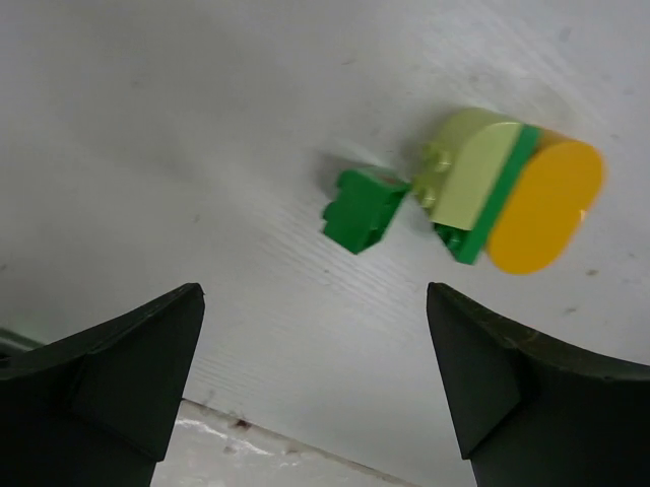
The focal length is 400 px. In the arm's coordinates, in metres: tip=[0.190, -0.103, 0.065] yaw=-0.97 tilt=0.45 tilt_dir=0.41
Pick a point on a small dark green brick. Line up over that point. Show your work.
Small dark green brick: pixel (364, 208)
Going straight down, the gripper lands at: (306, 231)
Error right in the image ≈ 0.024 m
Error up in the image ≈ 0.024 m
Image right, in the arm's axes = (cos(yaw), sin(yaw)) = (cos(-0.97), sin(-0.97)) = (0.565, -0.825)
Image up, in the arm's axes = (-sin(yaw), cos(yaw)) = (0.825, 0.565)
Move = error right * image right + error up * image up = 0.024 * (0.565, -0.825) + 0.024 * (0.825, 0.565) = (0.033, -0.006) m
New position = tip + move = (0.190, -0.103) + (0.033, -0.006) = (0.223, -0.109) m
Distance to move = sqrt(0.033^2 + (-0.006)^2) = 0.034 m
Lined up to begin with (within 0.02 m)? 0.034 >= 0.02, so no
